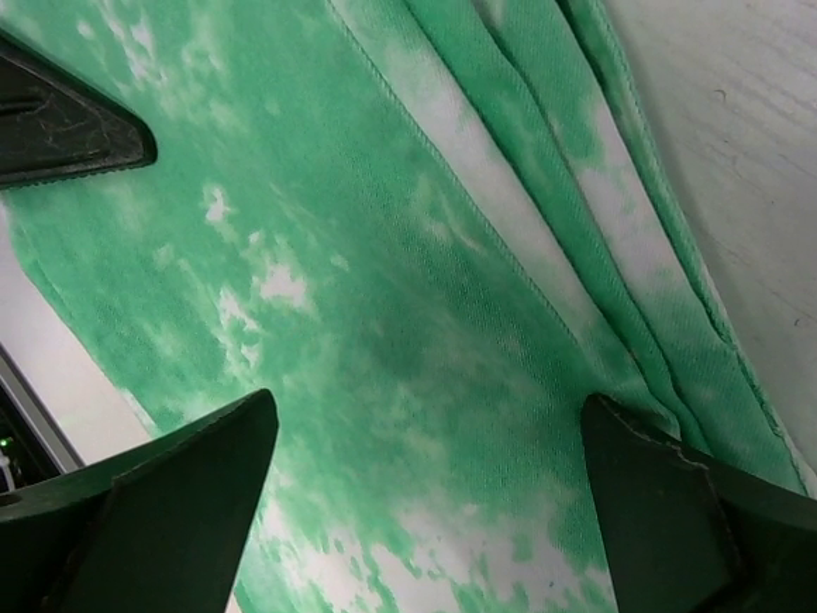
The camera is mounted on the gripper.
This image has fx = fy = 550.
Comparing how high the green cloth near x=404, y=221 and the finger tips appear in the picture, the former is higher.
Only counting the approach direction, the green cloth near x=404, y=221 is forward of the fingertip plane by 2 in.
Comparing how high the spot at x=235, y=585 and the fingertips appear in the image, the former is lower.
